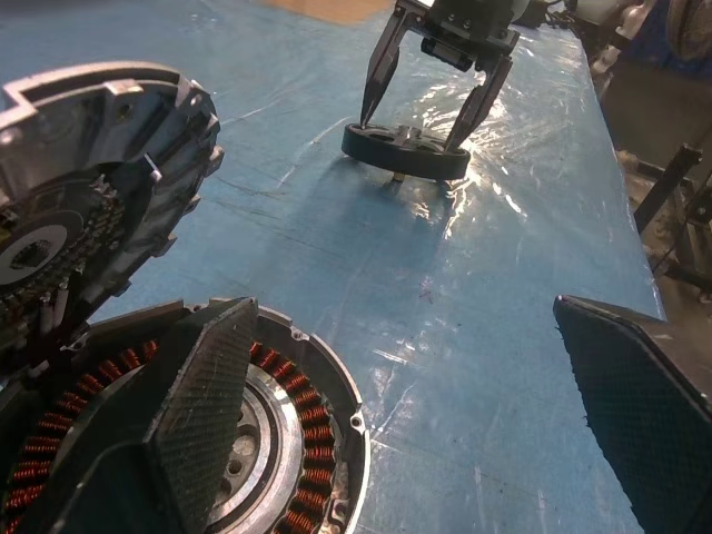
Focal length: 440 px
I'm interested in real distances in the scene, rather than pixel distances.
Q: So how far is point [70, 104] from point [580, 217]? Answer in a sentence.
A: The distance from point [70, 104] to point [580, 217] is 30.9 cm.
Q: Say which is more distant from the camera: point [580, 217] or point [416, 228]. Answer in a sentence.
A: In terms of distance to the camera, between point [580, 217] and point [416, 228] the larger belongs to point [580, 217].
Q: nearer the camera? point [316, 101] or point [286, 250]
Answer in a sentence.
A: Comparing point [316, 101] and point [286, 250], the smaller distance from the camera belongs to point [286, 250].
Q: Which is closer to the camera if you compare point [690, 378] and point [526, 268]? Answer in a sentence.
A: When point [690, 378] and point [526, 268] are compared by distance to the camera, the closer is point [690, 378].
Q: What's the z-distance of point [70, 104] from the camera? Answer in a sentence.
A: Along the camera's viewing axis, point [70, 104] is 5.5 cm out.
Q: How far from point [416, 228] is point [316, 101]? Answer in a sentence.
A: The distance of point [316, 101] from point [416, 228] is about 17.8 cm.
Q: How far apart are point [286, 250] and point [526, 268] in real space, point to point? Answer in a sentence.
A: The vector from point [286, 250] to point [526, 268] has a length of 13.2 cm.
